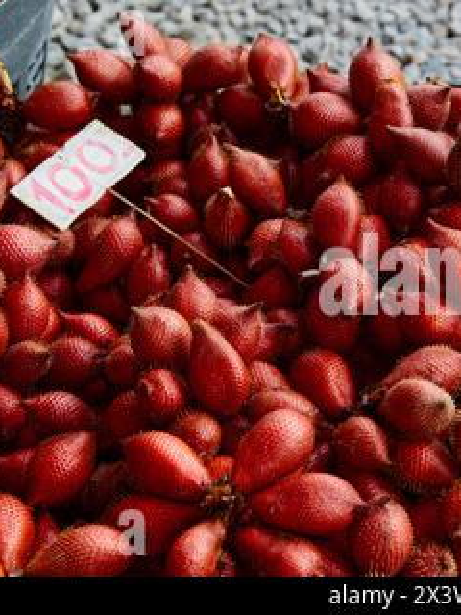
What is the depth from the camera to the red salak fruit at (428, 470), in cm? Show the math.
Edge pixels: (392, 470), (456, 470)
Physical span across the view ≈ 3.4 cm
Span in the image = 456 − 392 = 64 px
Focal length ≈ 1890 px
Depth = focal length × physical span ÷ span in the image = 1890 × 3.4 ÷ 64 = 100.4 cm
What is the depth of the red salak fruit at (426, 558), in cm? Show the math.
Edge pixels: (402, 572), (458, 572)
Physical span across the view ≈ 3.0 cm
Span in the image = 458 − 402 = 56 px
Depth = focal length × physical span ÷ span in the image = 1890 × 3.0 ÷ 56 = 101.2 cm
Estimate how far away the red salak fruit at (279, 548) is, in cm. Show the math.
Edge pixels: (234, 545), (324, 572)
Physical span across the view ≈ 4.9 cm
Span in the image = √((324 − 234)² + (572 − 545)²) = 94 px
Depth = focal length × physical span ÷ span in the image = 1890 × 4.9 ÷ 94 = 98.5 cm
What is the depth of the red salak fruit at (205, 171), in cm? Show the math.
Edge pixels: (208, 132), (208, 198)
Physical span across the view ≈ 4.0 cm
Span in the image = 198 − 132 = 66 px
Depth = focal length × physical span ÷ span in the image = 1890 × 4.0 ÷ 66 = 114.5 cm
